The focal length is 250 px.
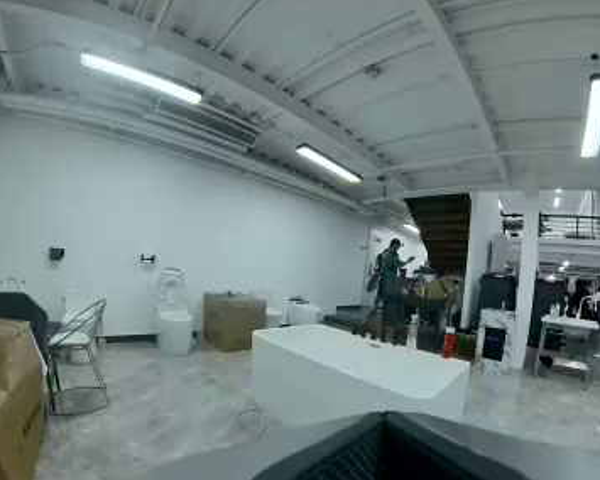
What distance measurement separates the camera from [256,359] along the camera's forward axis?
74.33 inches

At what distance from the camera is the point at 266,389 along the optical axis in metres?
1.743

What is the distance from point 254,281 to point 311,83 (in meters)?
3.003

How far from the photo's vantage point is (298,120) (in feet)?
9.734

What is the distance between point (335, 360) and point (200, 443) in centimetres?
99.2

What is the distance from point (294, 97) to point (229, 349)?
306.6cm

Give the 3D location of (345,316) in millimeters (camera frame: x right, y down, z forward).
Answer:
(899, 1590, 5120)

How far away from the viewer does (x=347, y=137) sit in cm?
337.4

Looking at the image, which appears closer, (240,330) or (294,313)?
(240,330)

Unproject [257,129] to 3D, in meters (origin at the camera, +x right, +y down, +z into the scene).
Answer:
(-0.564, -1.381, 3.309)

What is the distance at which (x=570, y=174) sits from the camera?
2417 millimetres

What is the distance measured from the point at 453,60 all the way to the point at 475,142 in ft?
5.476

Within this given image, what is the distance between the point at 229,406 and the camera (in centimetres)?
177.8

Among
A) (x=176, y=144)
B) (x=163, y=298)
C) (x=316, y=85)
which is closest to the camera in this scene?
(x=316, y=85)

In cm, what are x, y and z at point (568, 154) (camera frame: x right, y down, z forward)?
(333.7, -137.1, 217.7)

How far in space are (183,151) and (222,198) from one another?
2.878ft

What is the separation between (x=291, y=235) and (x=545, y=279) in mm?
4351

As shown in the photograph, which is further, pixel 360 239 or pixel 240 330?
pixel 360 239

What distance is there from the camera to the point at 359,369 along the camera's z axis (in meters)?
1.233

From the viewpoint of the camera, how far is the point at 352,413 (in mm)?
1107

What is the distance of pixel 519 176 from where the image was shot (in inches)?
117.72

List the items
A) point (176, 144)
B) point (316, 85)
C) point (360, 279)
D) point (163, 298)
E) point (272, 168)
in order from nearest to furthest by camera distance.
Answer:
point (316, 85) → point (163, 298) → point (176, 144) → point (272, 168) → point (360, 279)

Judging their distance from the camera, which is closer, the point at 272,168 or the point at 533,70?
the point at 533,70
